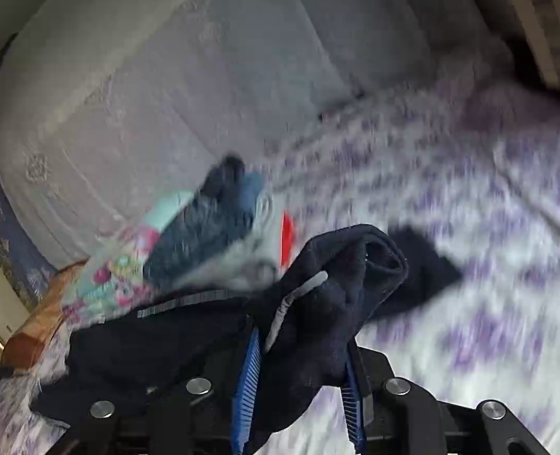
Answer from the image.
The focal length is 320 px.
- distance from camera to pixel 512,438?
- 45 mm.
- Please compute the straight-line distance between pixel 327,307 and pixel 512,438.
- 69 mm.
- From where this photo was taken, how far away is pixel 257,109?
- 861 mm.
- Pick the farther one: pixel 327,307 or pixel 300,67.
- Pixel 300,67.
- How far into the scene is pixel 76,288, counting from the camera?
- 841 mm.
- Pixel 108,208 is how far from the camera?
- 1128 mm.
